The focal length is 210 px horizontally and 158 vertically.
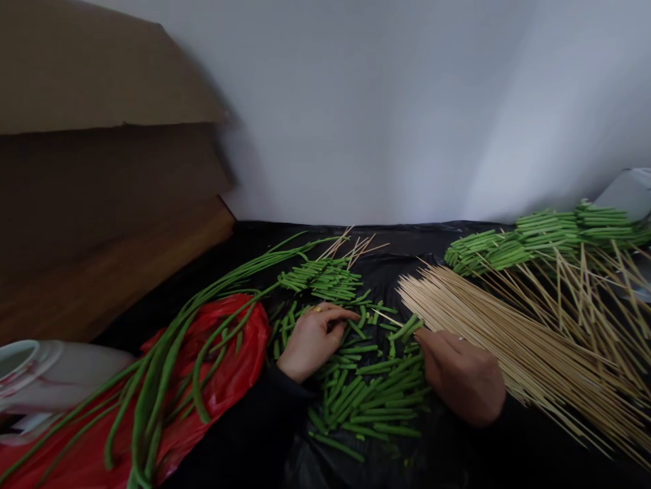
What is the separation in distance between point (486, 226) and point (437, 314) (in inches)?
15.23

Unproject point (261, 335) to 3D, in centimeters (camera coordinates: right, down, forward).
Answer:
(-9.2, 17.8, 33.1)

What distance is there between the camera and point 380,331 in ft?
1.094

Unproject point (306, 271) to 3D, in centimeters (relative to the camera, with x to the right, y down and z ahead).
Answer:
(-3.5, 6.9, 41.0)

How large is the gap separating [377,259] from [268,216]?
370 millimetres

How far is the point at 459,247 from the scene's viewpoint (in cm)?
37.8

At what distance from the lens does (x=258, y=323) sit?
344 mm

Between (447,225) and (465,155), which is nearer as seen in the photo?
(465,155)

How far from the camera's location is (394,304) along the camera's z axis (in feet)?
1.216

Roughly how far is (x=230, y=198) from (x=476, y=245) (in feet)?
2.086

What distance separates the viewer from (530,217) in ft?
0.967

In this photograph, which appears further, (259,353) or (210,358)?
(210,358)

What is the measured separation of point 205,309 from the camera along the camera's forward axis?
1.394ft

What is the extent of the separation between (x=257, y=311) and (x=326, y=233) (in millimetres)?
347

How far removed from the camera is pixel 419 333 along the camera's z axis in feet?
0.803

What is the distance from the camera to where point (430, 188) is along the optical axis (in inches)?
19.13

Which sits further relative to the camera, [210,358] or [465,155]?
[465,155]

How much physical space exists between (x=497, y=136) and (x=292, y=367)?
0.616m

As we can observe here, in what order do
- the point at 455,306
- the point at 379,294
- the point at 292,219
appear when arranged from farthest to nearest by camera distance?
the point at 292,219
the point at 379,294
the point at 455,306

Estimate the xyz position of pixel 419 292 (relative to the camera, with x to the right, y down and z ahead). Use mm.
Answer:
(176, 121, 374)

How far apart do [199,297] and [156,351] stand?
124 mm

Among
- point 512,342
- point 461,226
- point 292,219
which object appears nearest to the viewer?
point 512,342

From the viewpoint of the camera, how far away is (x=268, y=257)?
549mm
